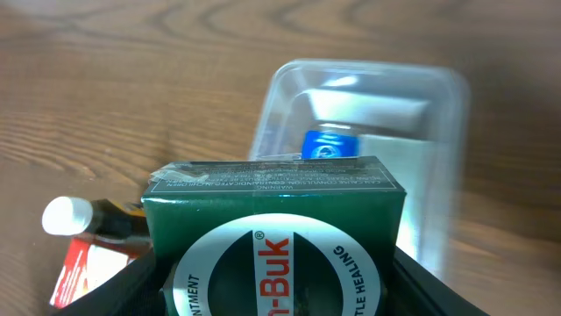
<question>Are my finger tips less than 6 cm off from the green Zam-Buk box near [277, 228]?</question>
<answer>Yes</answer>
